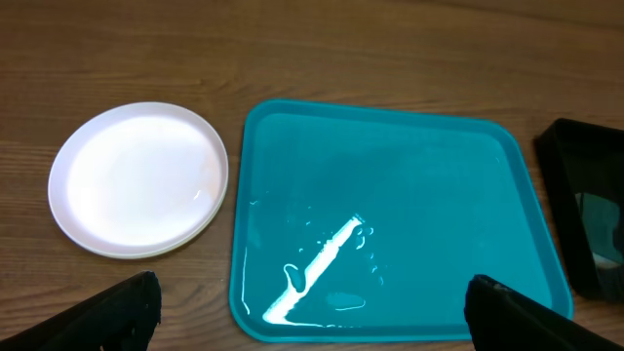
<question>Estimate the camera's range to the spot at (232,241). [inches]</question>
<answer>14.3 inches</answer>
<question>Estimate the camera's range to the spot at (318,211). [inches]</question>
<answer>15.5 inches</answer>
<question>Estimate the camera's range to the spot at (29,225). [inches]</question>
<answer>13.1 inches</answer>
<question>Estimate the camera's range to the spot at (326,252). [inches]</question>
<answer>14.7 inches</answer>
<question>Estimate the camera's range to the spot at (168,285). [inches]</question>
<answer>13.0 inches</answer>
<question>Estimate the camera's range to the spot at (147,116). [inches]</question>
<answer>15.1 inches</answer>
